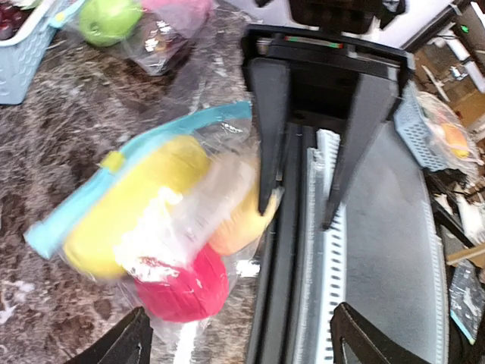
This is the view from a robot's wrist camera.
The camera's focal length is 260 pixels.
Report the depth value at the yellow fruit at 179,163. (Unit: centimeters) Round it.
15
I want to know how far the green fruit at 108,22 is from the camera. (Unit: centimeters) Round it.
22
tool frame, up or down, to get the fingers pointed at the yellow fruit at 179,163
up
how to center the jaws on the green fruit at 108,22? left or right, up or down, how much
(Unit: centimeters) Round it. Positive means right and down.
[-14, -16]
